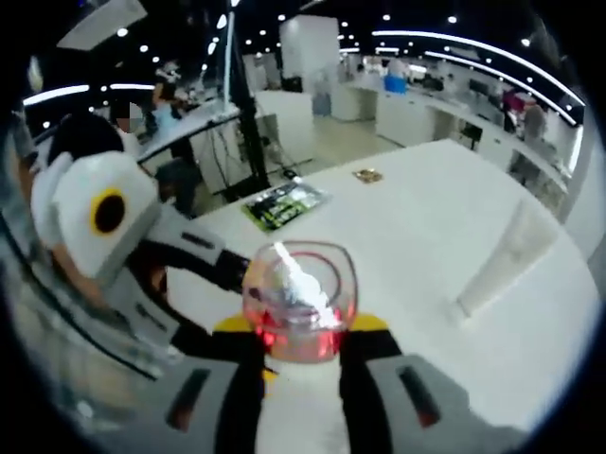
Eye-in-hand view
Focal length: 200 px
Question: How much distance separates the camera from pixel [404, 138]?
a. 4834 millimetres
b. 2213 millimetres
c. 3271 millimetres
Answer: b

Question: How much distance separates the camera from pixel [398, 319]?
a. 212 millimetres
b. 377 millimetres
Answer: a

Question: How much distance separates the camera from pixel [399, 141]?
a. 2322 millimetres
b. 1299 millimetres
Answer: a

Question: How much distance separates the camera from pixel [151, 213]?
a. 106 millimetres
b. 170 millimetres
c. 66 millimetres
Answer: a

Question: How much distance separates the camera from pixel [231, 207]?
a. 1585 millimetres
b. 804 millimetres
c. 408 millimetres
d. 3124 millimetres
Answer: c

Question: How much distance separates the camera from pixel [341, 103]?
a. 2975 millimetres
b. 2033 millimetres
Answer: a

